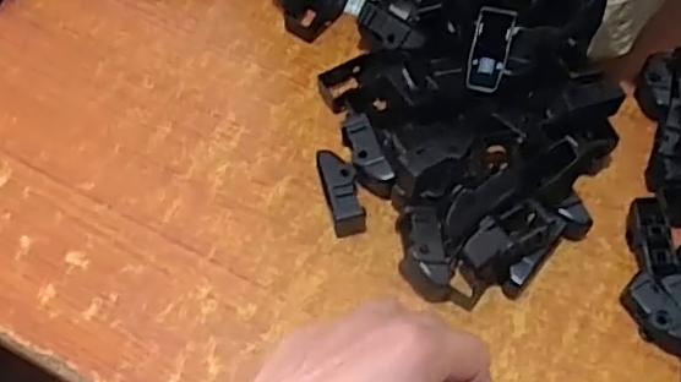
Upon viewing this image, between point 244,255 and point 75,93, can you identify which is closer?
point 244,255

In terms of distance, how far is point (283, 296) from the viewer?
388mm

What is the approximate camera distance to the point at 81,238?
0.40 meters

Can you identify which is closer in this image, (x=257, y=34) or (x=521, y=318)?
(x=521, y=318)

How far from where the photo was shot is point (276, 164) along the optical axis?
17.04 inches

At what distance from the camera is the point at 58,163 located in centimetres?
43.1

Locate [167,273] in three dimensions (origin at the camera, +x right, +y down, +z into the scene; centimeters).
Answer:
(-9.6, 4.6, 39.3)

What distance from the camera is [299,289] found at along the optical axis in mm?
390

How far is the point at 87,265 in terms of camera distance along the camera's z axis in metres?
0.40

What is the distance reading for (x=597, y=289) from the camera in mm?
393

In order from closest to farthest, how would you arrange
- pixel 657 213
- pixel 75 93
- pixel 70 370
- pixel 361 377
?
pixel 361 377 < pixel 70 370 < pixel 657 213 < pixel 75 93

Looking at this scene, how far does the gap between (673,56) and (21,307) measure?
427 mm

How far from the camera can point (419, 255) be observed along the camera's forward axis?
1.237ft

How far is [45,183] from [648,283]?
0.35m

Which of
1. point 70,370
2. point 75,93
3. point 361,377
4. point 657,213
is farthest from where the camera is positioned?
point 75,93

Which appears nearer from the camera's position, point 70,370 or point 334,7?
point 70,370

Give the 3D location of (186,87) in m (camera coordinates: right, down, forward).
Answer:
(-0.100, -0.067, 0.463)

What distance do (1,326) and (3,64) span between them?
0.618 ft

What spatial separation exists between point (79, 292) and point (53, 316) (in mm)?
18

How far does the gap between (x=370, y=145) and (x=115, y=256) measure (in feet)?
0.52

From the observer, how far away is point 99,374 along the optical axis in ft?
1.19

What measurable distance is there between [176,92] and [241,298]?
0.15 m

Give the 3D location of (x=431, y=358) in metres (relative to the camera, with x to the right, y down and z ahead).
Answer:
(0.038, 0.070, 0.295)
